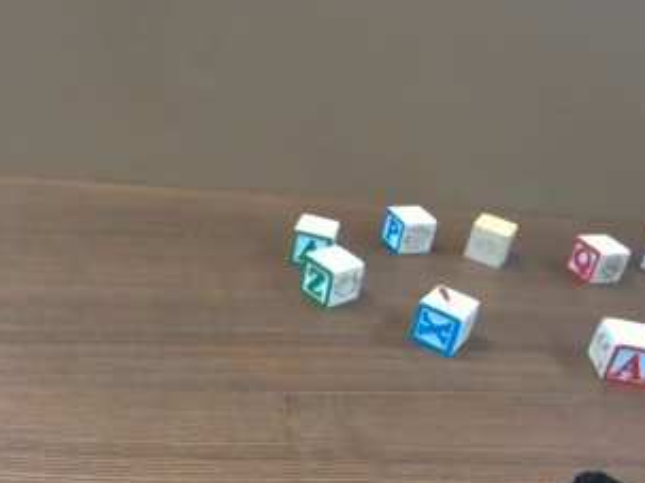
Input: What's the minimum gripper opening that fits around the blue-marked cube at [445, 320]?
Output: 1.4 inches, roughly.
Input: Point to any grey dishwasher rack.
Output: I'd need a view that shows the grey dishwasher rack, and this one doesn't.
